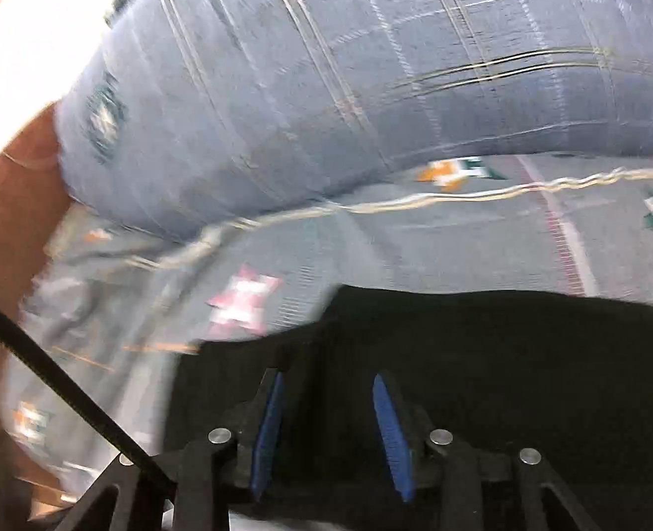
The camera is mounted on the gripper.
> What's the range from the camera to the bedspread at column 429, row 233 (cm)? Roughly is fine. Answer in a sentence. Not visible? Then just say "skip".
The picture puts the bedspread at column 429, row 233 at a depth of 25 cm.
